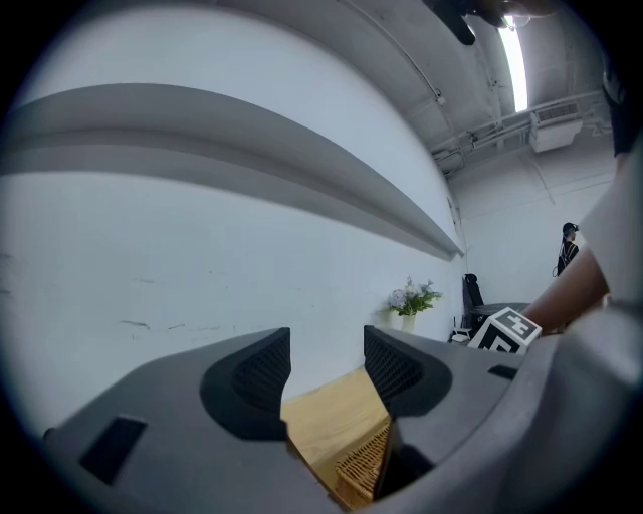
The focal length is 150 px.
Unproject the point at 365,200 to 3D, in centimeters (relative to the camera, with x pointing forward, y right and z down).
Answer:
(69.9, 20.4, -26.7)

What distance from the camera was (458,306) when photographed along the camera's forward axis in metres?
1.694

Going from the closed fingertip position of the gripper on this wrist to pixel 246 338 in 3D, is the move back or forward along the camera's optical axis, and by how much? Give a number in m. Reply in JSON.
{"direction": "back", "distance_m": 0.033}

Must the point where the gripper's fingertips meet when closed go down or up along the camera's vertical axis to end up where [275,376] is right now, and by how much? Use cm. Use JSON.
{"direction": "down", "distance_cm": 2.3}

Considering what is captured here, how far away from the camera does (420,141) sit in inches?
59.43

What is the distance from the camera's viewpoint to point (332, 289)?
0.497 m

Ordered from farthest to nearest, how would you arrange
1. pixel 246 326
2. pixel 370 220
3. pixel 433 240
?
1. pixel 433 240
2. pixel 370 220
3. pixel 246 326

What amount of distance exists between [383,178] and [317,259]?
0.401 meters

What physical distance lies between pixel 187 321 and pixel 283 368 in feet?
1.076

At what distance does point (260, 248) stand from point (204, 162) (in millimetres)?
302

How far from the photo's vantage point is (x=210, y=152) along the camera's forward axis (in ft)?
1.084

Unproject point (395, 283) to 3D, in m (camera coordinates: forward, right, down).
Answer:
(0.742, 0.377, 0.150)

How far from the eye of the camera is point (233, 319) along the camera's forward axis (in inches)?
12.38

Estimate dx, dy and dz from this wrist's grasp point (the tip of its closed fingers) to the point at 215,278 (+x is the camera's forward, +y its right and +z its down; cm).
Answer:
(19.9, -25.9, 0.2)

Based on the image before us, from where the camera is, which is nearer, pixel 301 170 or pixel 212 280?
pixel 212 280

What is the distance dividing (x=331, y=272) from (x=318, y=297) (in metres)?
0.096

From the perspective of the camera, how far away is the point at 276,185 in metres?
0.445

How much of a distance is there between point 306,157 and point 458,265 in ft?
8.821

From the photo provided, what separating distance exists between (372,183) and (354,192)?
3.75 inches

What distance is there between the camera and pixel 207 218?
1.038 feet

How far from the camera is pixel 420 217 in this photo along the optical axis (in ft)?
2.760

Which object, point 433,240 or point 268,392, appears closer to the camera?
point 268,392

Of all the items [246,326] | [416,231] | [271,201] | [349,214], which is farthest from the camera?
[416,231]

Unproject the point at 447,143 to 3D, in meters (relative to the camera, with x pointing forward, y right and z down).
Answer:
(1.658, 1.965, -1.777)

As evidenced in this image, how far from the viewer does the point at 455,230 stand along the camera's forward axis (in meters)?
1.685

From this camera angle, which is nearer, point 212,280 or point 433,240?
point 212,280

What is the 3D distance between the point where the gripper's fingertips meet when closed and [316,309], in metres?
0.361
